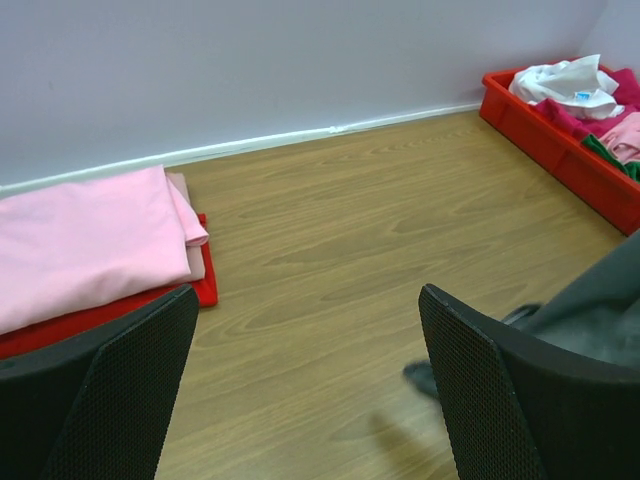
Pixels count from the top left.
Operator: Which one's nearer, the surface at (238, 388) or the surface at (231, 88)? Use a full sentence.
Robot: In the depth comparison of the surface at (238, 388) and the surface at (231, 88), the closer one is the surface at (238, 388).
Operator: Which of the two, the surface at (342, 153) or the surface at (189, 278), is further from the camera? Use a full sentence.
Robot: Of the surface at (342, 153) and the surface at (189, 278), the camera is farther from the surface at (342, 153).
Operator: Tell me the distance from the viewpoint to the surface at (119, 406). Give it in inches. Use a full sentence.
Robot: Along the camera's viewing axis, the surface at (119, 406) is 3.7 inches out.
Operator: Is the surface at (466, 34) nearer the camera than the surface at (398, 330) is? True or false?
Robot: False
